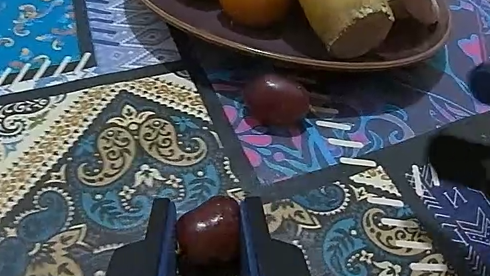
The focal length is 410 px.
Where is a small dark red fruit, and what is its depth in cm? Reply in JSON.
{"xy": [209, 232], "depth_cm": 11.5}
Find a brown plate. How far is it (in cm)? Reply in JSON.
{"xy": [292, 42], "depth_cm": 19.4}
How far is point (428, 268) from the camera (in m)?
0.119
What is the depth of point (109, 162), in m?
0.148
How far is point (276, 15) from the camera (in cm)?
19.2
